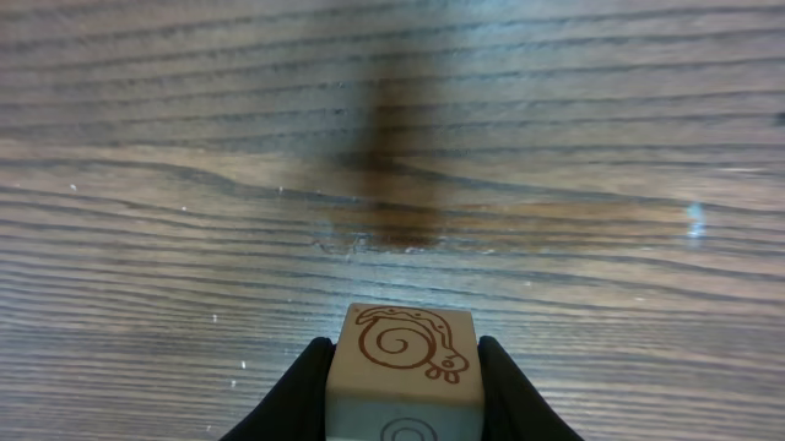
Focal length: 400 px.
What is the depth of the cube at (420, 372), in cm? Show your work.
True span ≈ 3.0 cm
Opposite edges: (329, 372), (480, 372)
Span in pixels = 480 − 329 = 151 px
Depth = focal length × true span ÷ span in pixels = 400 × 3.0 ÷ 151 = 7.9 cm
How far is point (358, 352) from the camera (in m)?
0.082
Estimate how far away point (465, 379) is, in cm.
7.6
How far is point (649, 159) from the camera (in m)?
0.126
